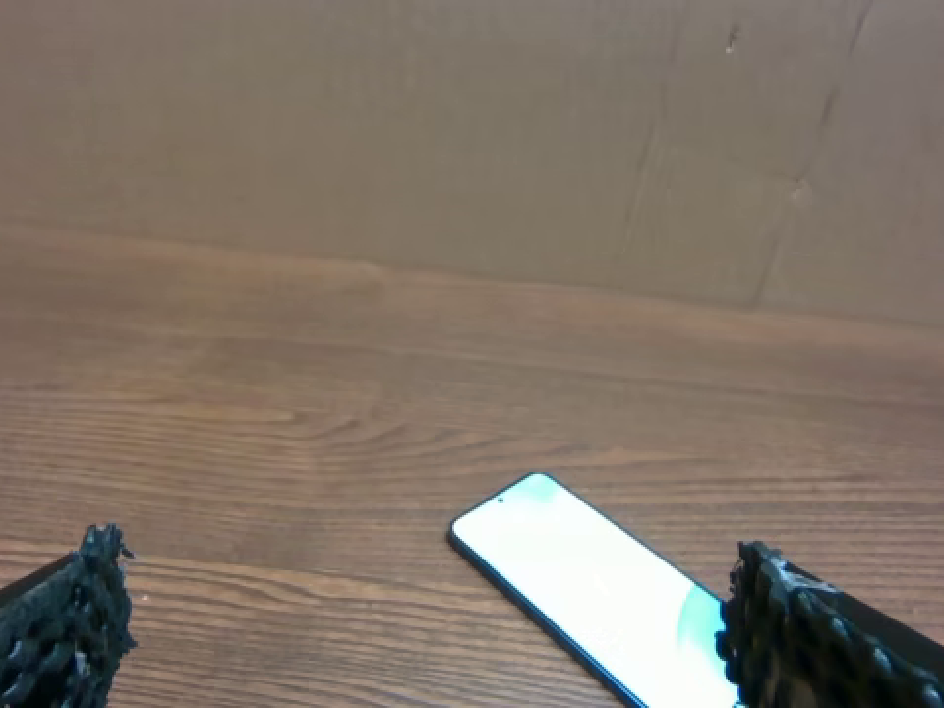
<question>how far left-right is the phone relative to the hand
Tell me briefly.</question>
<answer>Approximately 0.086 meters to the right.</answer>
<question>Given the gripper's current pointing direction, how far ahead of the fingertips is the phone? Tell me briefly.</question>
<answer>Around 0.138 meters forward.</answer>
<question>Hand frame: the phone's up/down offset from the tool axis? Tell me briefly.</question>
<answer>0.160 meters down in the wrist view.</answer>
